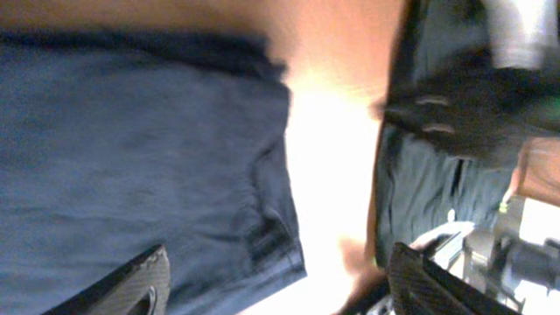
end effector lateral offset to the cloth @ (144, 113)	11.2 centimeters left
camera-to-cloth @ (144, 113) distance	23.3 centimeters
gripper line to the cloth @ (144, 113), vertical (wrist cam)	0.3 centimeters up
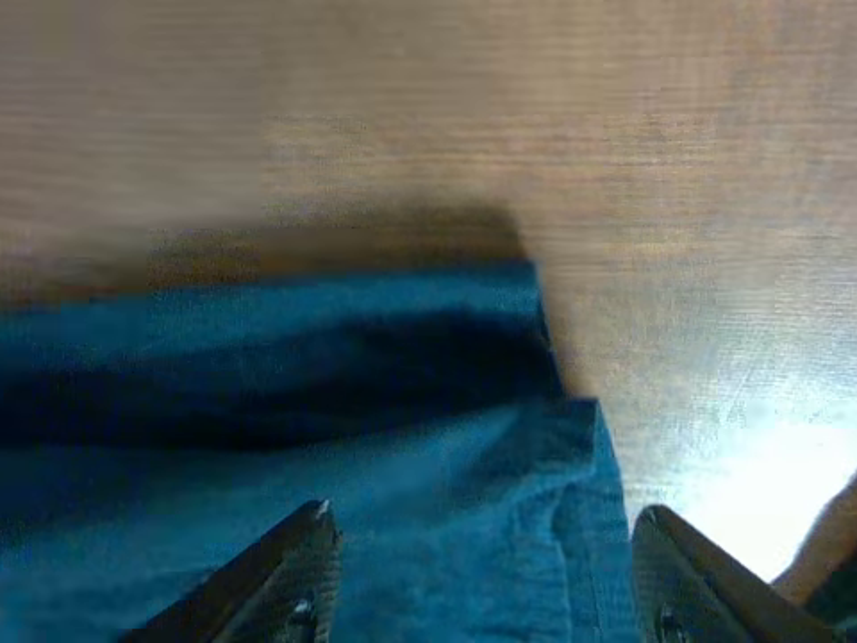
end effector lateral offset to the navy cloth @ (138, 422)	11.8 centimeters left
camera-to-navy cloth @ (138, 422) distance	19.5 centimeters
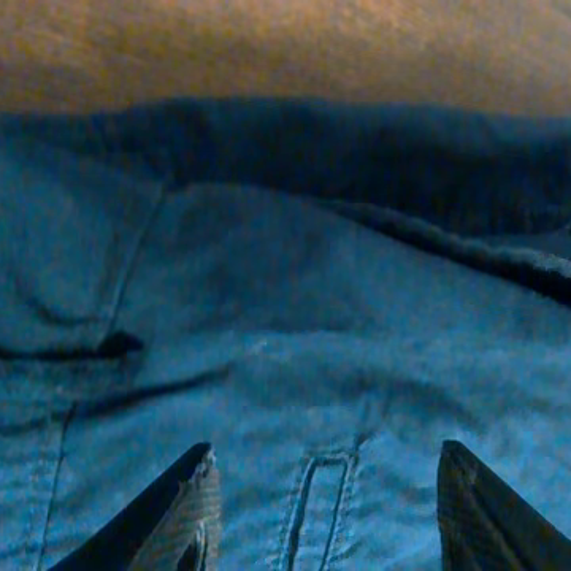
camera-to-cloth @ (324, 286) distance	14.4 centimeters
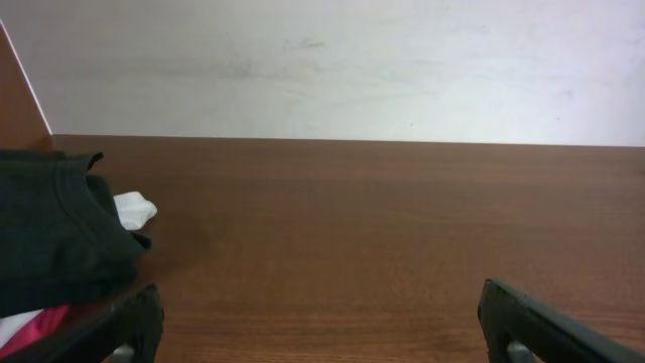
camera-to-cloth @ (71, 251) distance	25.1 centimeters
